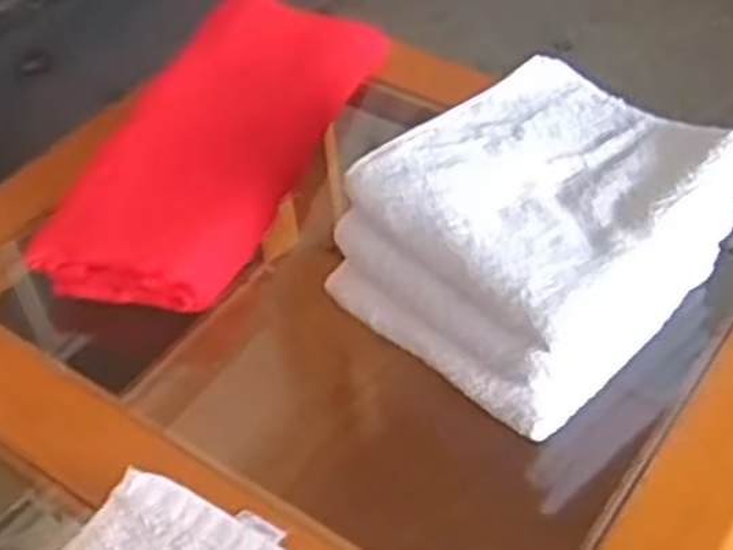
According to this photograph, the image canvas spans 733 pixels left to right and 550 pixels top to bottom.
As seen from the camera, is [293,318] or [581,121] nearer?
[581,121]

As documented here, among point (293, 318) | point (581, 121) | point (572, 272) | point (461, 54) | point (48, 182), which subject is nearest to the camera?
point (572, 272)

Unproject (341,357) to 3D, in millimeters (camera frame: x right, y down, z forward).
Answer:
(-24, 79, 990)

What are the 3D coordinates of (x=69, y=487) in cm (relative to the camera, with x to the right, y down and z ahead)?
(-16.4, 11.7, 57.1)

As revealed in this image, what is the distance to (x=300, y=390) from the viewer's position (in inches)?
39.45

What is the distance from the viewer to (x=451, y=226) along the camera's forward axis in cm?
55.8

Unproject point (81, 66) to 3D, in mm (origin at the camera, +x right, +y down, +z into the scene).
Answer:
(-424, -310, 1539)

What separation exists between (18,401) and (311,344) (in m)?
0.423

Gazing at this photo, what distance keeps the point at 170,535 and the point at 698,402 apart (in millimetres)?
292

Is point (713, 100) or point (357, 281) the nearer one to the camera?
point (357, 281)

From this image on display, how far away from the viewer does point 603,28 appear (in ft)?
5.273

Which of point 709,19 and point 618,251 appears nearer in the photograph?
point 618,251

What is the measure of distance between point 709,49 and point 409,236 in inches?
44.22

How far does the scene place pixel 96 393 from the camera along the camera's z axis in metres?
0.612

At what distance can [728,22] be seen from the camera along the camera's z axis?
1.518 m

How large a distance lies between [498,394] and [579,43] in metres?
1.172

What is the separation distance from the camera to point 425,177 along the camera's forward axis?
58.4cm

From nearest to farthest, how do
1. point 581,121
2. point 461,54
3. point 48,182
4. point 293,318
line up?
point 581,121
point 48,182
point 293,318
point 461,54

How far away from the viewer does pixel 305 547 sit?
1.756 feet

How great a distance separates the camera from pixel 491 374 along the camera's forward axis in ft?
1.866

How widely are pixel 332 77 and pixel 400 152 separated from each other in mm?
208

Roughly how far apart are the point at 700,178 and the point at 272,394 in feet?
1.796

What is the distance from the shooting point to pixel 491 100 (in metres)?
0.639
